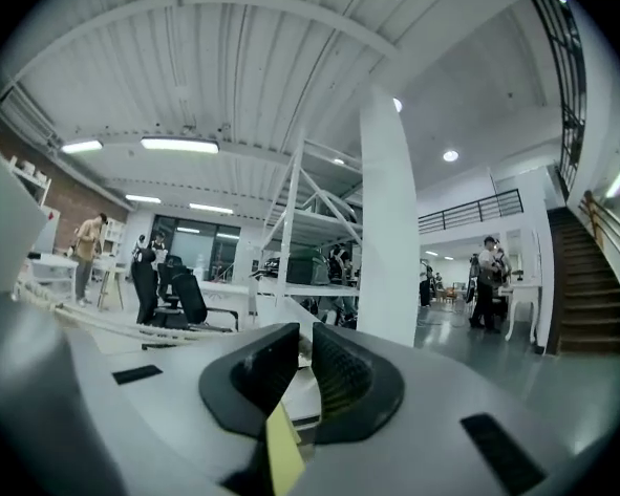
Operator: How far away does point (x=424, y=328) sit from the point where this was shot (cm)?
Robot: 214.8
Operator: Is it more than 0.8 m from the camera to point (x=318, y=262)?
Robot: Yep
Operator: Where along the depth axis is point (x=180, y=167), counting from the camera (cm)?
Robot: 250.7
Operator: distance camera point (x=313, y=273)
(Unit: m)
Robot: 1.025
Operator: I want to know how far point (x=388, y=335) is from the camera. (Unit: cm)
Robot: 66.7
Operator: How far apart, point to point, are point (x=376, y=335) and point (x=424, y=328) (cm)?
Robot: 233.1
